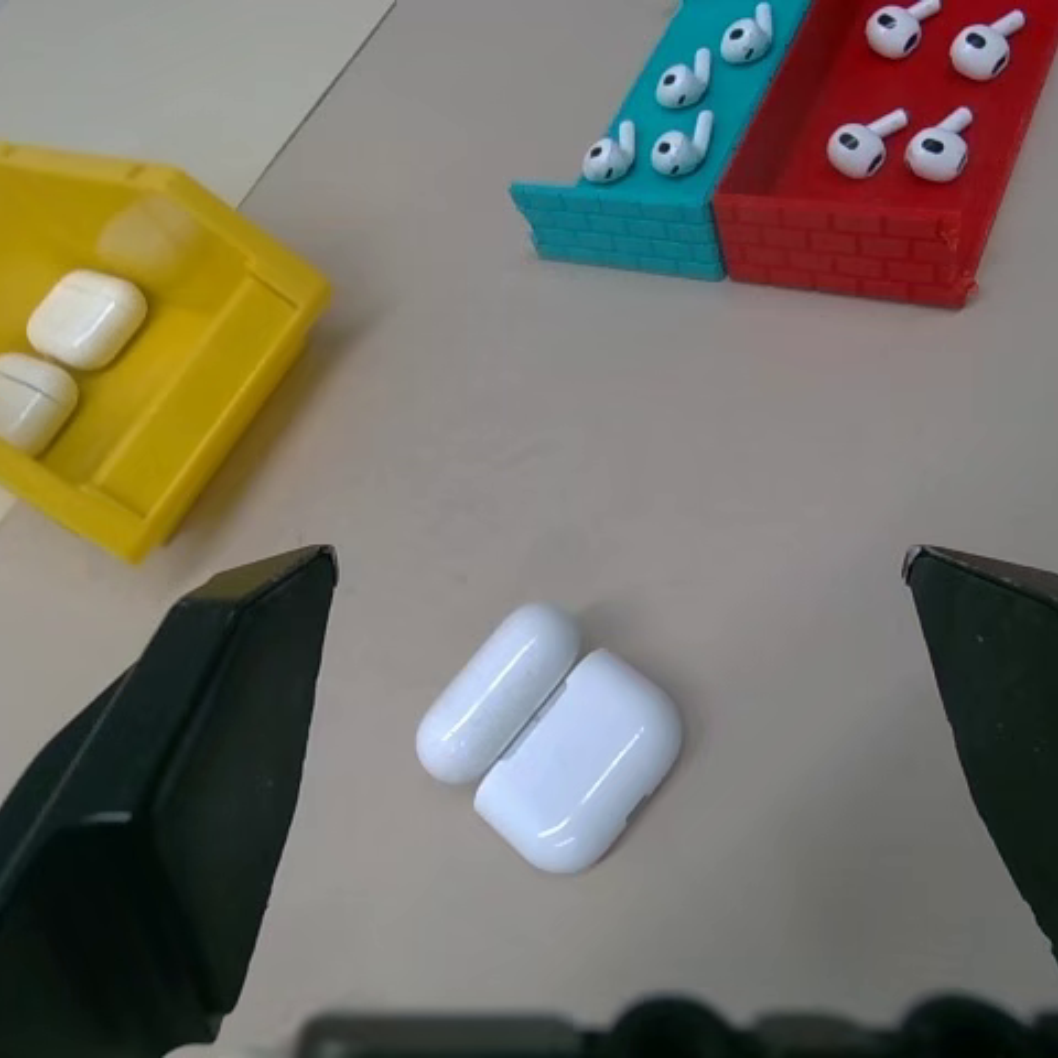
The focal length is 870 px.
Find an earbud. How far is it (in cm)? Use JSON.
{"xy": [981, 49], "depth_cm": 27.0}
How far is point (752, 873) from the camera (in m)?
0.187
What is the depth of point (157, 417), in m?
0.275
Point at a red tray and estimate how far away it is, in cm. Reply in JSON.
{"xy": [898, 236], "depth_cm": 23.2}
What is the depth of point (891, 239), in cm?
23.4
